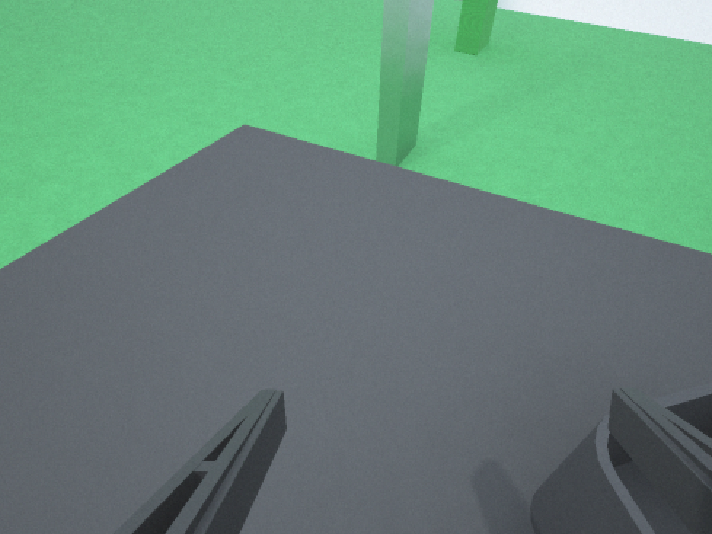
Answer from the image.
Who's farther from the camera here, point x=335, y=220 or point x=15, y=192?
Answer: Point x=15, y=192
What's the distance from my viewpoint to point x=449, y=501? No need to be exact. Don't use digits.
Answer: One hundred seventy millimetres
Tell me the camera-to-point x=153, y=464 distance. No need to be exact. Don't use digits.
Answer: One hundred eighty-three millimetres
